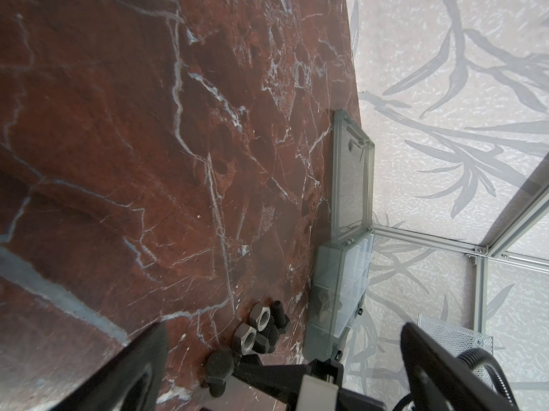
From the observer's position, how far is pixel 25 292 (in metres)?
0.100

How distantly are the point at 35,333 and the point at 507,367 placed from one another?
3.345 ft

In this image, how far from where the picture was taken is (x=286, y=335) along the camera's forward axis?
334 millimetres

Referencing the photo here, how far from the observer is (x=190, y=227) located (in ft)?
0.537

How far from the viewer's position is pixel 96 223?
4.60 inches

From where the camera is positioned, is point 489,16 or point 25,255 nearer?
point 25,255

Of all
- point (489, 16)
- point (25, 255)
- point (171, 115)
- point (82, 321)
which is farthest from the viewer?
point (489, 16)

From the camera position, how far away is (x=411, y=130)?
0.512 m

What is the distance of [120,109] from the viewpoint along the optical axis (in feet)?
0.385

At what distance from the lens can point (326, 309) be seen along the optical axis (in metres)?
0.368

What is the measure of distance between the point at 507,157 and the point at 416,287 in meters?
0.511

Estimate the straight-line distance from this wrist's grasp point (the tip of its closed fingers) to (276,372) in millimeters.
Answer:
130

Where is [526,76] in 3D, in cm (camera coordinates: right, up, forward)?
(40.3, 19.3, 34.5)

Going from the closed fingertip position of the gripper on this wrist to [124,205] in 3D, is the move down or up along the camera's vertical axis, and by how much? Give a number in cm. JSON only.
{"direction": "up", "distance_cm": 5.1}

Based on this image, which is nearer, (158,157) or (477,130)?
(158,157)

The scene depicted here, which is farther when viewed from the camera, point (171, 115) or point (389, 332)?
point (389, 332)

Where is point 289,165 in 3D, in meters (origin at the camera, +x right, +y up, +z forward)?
(0.018, 0.043, 0.266)

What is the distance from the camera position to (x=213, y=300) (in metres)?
0.195

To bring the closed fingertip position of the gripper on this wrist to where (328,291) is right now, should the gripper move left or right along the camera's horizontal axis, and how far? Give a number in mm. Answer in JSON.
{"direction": "right", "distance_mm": 83}

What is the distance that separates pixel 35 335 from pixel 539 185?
81.2 cm

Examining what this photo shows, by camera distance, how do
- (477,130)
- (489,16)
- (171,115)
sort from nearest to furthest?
(171,115) < (489,16) < (477,130)

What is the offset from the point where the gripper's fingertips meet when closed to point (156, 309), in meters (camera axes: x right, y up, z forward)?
(-0.079, -0.011, 0.057)

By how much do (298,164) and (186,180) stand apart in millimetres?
160

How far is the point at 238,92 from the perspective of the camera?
182 millimetres

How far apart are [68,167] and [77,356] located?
8.6cm

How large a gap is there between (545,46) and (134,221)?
54.5 centimetres

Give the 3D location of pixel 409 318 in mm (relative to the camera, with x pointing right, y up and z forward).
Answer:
(475, -369, 782)
